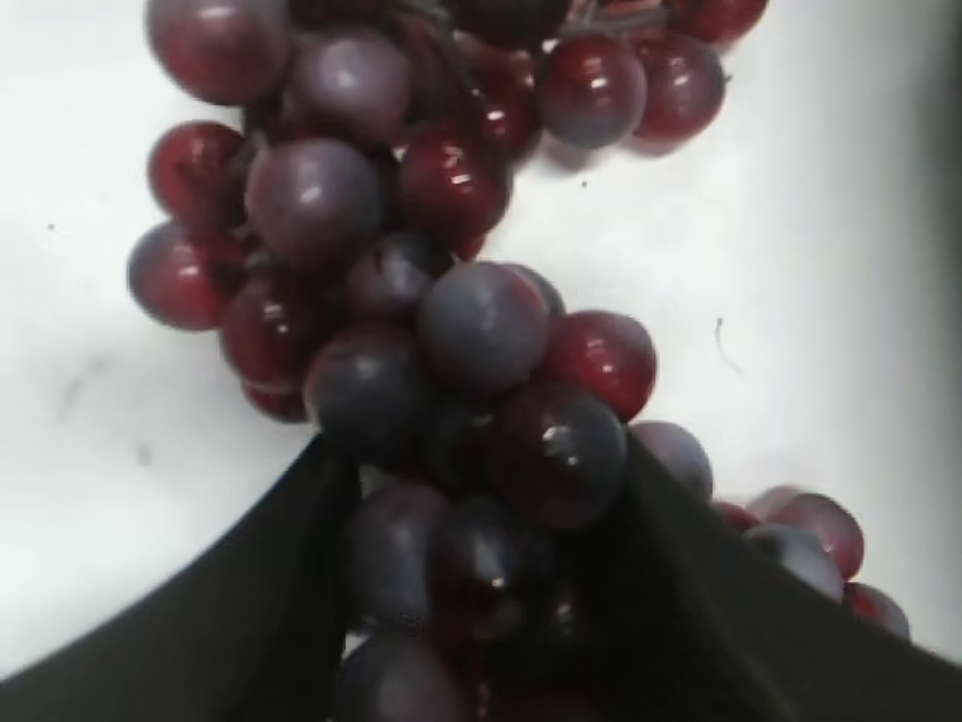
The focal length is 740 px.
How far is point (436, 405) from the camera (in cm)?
10.1
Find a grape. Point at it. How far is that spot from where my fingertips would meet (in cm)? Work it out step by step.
Where the fingertips would meet: pixel (477, 488), depth ≈ 12.1 cm
Grape: pixel (226, 48), depth ≈ 9.7 cm
Forward = object depth − fingertip depth = 9.7 − 12.1 = -2.4 cm
Right of the fingertips ≈ -3.3 cm
Down from the fingertips ≈ -6.3 cm
Distance = √(forward² + right² + down²) = √((-2.4)² + (-3.3)² + (-6.3)²) = 7.5 cm
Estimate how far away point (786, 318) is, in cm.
14.9
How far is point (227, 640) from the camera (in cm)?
6.7
